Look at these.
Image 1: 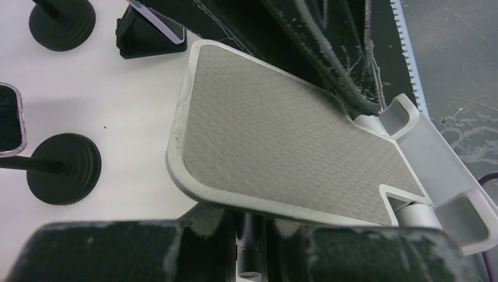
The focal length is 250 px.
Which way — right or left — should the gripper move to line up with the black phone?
Left
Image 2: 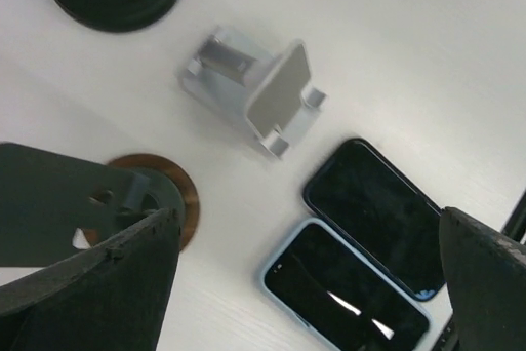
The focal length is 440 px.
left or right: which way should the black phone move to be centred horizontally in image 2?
Left
